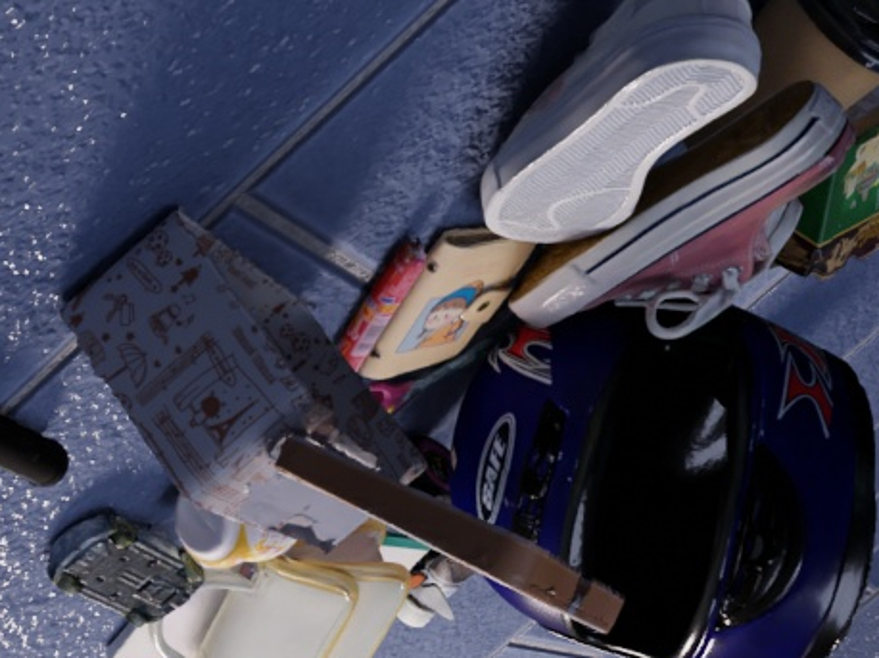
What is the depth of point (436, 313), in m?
1.048
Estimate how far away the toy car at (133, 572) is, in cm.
106.2
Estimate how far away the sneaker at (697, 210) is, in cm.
102.0
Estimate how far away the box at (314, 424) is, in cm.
84.8
